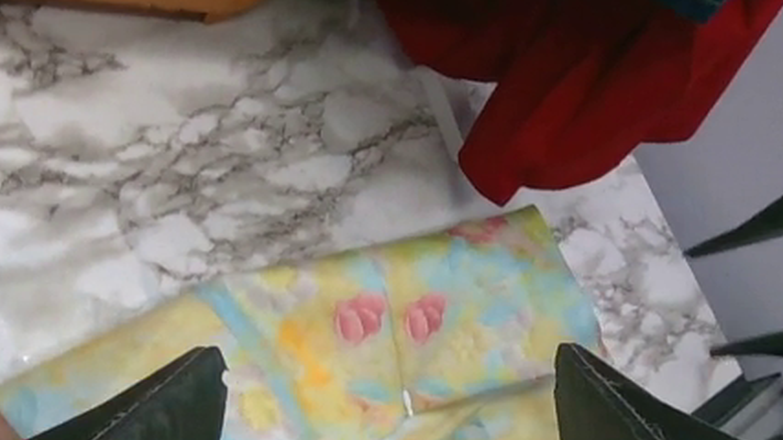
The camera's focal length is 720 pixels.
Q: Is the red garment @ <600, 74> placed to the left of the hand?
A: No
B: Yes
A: A: No
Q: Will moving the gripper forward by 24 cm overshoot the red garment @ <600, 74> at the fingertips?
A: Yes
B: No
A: B: No
